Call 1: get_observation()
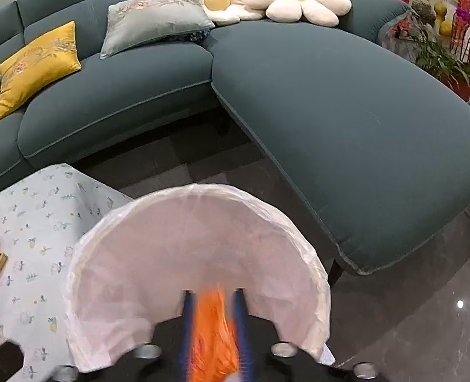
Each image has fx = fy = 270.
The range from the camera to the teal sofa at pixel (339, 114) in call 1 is 51 centimeters.
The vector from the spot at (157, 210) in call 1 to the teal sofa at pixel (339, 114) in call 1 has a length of 42 centimeters.
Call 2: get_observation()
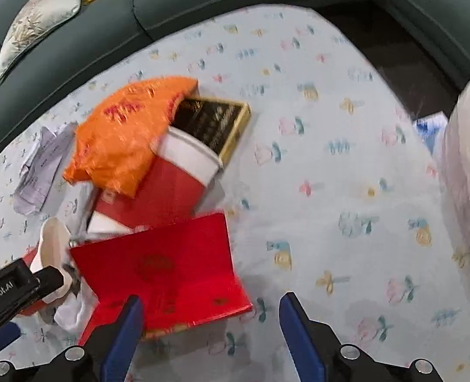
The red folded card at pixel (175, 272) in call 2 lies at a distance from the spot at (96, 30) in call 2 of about 73 centimeters.
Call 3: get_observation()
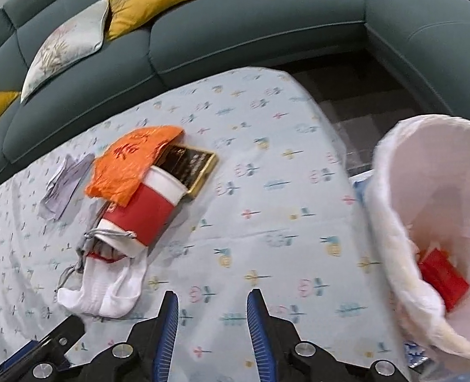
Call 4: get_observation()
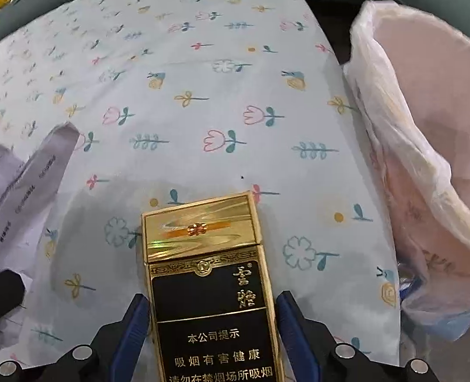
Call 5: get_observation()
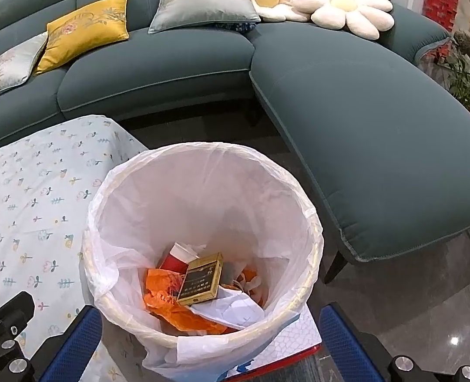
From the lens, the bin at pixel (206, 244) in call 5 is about 45 centimeters away.
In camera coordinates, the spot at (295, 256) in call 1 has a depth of 26 centimeters.
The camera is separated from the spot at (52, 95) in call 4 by 20 centimeters.
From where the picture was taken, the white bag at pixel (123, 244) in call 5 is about 31 centimeters away.
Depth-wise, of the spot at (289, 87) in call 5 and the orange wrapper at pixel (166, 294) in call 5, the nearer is the orange wrapper at pixel (166, 294) in call 5.
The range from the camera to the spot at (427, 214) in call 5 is 41 centimeters.
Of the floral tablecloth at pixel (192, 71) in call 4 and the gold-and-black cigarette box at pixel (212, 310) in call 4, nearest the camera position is the gold-and-black cigarette box.
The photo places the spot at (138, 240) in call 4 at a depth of 13 centimeters.
